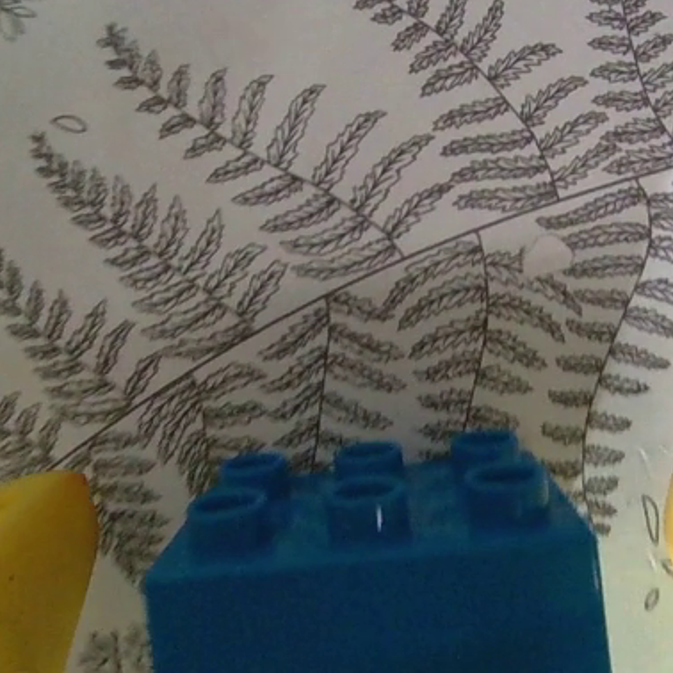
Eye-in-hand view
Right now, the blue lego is 0.023 m from the gripper tips.
